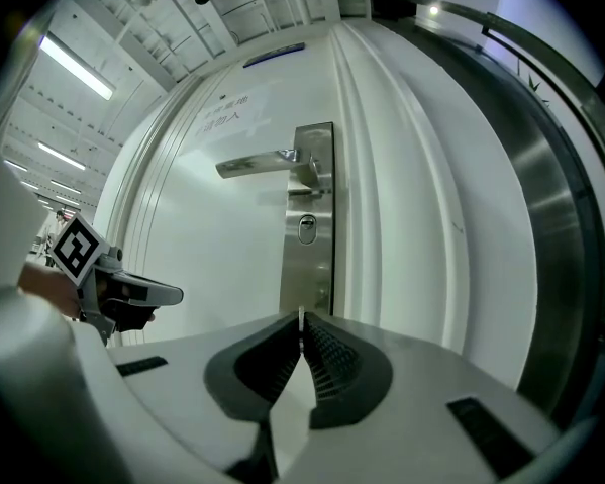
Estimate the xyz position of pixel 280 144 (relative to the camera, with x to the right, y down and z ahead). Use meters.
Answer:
(-0.040, -0.175, 0.246)

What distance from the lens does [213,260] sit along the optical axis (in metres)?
0.236

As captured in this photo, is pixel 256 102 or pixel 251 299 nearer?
pixel 251 299

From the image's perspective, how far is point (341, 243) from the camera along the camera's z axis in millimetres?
177

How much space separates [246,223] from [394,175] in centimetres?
21.2

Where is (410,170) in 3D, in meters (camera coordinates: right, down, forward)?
(0.119, -0.079, 0.138)

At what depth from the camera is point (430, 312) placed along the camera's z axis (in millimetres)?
110

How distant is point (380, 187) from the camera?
0.149m

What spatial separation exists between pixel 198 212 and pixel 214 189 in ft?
0.188

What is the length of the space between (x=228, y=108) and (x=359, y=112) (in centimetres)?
38.6

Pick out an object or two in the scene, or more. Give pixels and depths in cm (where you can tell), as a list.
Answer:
- lever handle (262,165): 16.4 cm
- thin metal key (301,314)
- steel lock plate (311,260): 18.2 cm
- keyhole (307,227): 19.1 cm

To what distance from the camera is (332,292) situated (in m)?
0.168

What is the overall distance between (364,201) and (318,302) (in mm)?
128

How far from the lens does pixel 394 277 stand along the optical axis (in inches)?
5.06

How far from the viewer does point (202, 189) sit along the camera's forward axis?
11.03 inches

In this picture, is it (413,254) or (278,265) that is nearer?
(413,254)

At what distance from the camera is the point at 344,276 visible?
0.550ft

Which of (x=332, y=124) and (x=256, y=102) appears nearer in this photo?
(x=332, y=124)
